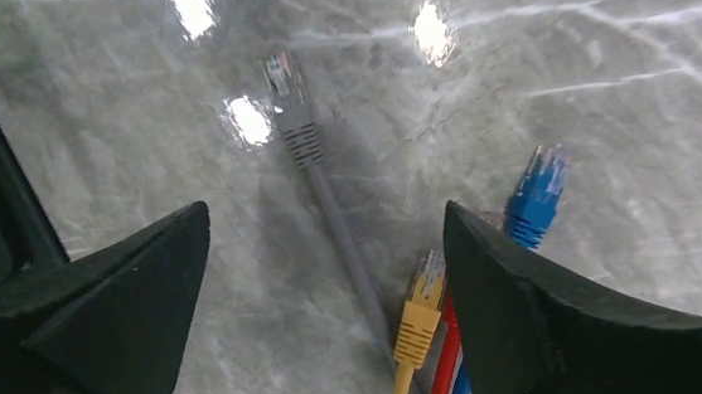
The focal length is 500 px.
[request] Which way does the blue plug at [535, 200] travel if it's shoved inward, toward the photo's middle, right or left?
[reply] left
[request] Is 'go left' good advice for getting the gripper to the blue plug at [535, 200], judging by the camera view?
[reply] no
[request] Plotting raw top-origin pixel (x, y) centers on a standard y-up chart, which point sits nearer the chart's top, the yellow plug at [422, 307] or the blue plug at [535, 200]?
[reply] the yellow plug
